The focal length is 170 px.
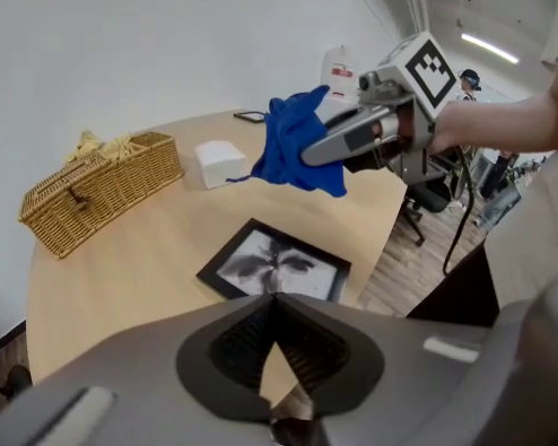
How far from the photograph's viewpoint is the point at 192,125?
651mm

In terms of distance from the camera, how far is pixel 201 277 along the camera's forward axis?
0.18 m

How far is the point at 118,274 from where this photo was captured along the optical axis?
167 millimetres

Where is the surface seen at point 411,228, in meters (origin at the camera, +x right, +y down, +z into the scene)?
(1.143, 0.059, 1.275)

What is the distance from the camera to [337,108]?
4.306 feet

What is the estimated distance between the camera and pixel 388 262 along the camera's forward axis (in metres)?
1.03

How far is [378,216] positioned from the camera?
29.7cm

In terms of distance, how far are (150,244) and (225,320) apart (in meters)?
0.21

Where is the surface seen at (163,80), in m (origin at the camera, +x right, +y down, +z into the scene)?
(-0.542, -0.674, 0.550)

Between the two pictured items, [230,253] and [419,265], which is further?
[419,265]

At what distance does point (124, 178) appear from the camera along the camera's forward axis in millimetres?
224

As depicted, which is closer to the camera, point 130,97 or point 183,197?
point 183,197

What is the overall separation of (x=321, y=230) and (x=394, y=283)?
0.99 meters

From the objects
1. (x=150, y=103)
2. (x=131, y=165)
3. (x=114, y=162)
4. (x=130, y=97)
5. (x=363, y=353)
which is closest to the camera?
(x=363, y=353)

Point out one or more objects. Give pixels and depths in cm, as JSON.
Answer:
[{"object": "cloth", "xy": [295, 143], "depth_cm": 16.1}]

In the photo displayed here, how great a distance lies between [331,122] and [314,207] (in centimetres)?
14.6

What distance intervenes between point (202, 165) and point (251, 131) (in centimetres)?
41.2

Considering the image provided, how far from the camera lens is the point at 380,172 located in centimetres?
43.2
